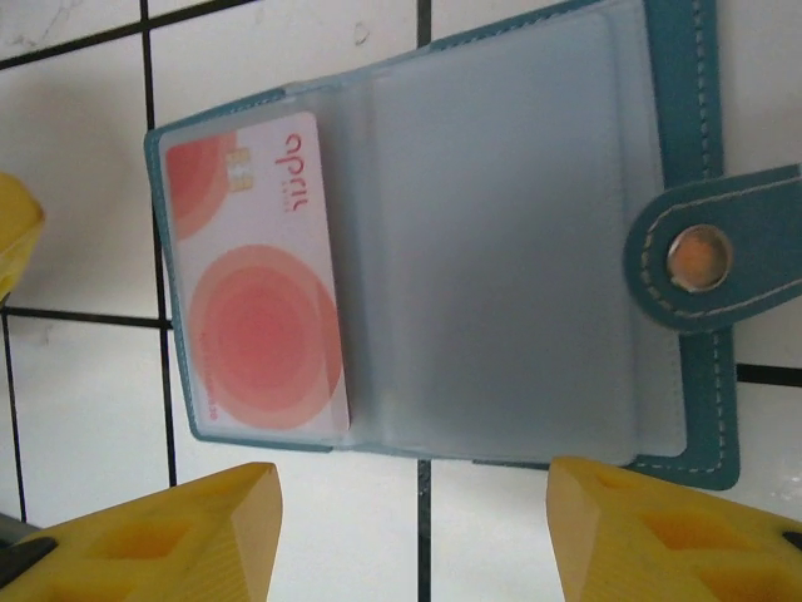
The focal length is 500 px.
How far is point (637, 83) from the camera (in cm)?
10.1
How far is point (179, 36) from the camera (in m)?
0.157
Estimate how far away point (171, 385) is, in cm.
17.7
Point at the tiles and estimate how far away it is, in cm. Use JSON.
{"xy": [77, 151], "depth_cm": 18.4}
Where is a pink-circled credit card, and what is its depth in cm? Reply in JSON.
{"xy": [257, 320], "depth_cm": 14.1}
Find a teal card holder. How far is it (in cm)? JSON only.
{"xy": [682, 75], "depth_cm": 9.8}
